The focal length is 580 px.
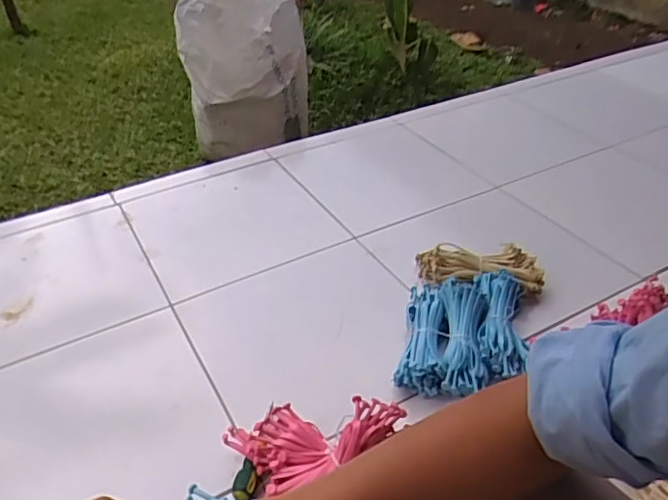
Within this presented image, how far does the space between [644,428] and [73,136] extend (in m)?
2.067

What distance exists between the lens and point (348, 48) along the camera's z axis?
2244mm

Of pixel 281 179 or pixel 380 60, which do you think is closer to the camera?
pixel 281 179

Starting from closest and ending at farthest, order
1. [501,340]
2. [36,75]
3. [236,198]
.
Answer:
[501,340]
[236,198]
[36,75]

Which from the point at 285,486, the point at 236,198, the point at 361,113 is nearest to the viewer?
the point at 285,486

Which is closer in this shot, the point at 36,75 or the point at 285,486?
the point at 285,486

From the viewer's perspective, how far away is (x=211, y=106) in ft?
5.231

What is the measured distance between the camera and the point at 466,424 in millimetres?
362

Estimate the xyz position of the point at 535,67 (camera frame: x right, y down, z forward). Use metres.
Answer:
(0.881, -0.798, 2.541)

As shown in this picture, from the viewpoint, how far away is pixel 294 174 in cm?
136.0

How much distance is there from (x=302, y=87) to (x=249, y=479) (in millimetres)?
1181

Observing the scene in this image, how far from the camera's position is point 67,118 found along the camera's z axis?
2065mm

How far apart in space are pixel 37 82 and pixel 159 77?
0.469 meters

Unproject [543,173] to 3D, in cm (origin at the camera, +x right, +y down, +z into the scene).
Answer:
(47.2, -17.2, 130.8)

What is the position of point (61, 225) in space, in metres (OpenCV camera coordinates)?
(-0.567, -0.051, 1.210)

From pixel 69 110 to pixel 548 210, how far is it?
169.2cm

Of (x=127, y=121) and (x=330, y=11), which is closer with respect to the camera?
(x=127, y=121)

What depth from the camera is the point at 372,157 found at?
4.861ft

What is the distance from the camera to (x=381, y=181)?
1.513m

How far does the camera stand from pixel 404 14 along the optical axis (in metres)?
2.103

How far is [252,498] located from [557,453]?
19.80 inches

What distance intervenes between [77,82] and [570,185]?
6.089 feet

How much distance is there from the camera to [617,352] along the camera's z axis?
326 millimetres
